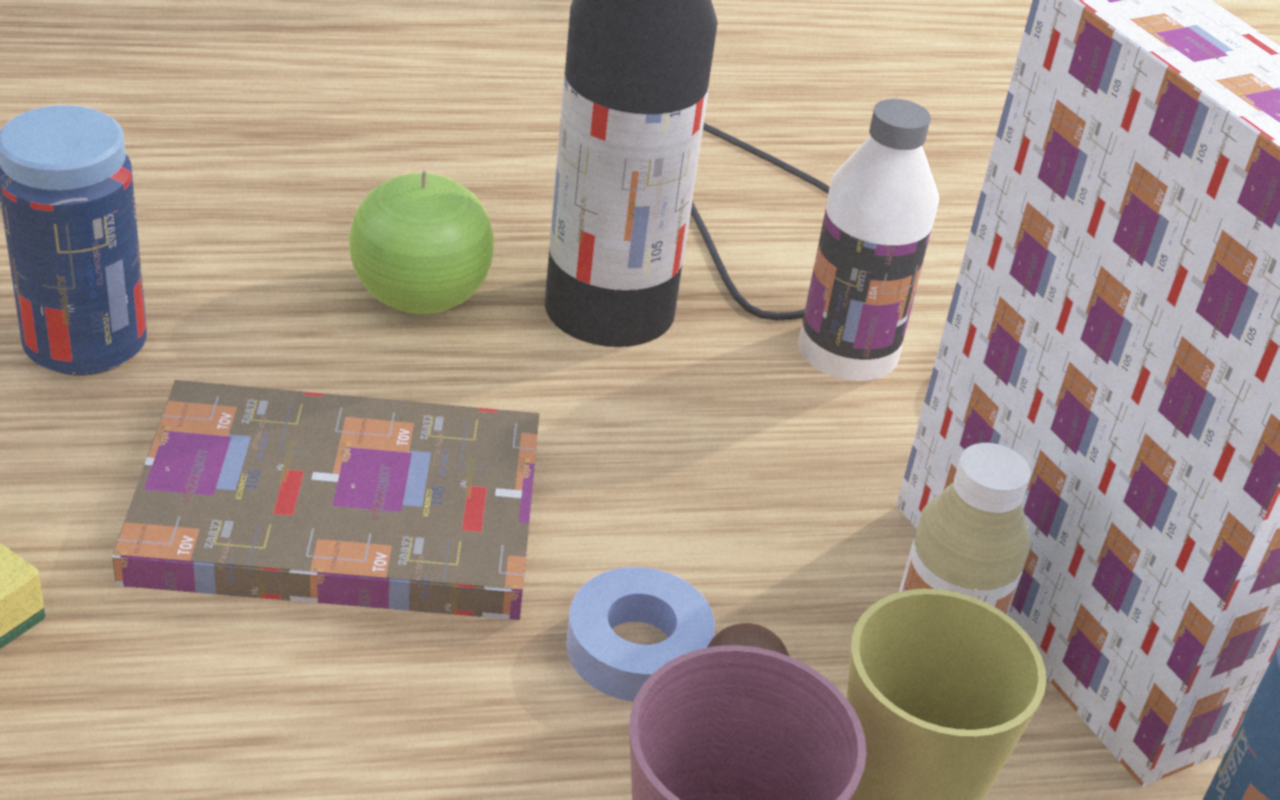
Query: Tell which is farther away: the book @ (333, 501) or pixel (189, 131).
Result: pixel (189, 131)
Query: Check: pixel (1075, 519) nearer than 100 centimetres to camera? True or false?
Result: true
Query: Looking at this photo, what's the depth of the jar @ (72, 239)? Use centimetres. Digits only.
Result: 85.6
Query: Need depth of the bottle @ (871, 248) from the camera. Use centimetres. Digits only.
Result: 92.6
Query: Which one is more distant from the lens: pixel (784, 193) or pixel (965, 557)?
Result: pixel (784, 193)
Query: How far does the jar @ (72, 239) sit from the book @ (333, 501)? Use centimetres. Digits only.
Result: 18.4
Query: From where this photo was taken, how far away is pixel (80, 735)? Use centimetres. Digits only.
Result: 73.7
